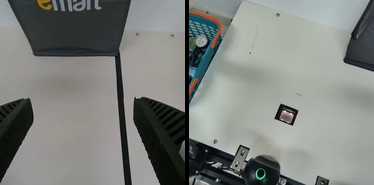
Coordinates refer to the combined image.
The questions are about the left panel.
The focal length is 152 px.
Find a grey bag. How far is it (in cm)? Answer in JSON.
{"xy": [74, 34], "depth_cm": 43.9}
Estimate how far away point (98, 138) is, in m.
0.42
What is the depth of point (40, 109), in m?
0.45
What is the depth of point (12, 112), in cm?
9.2
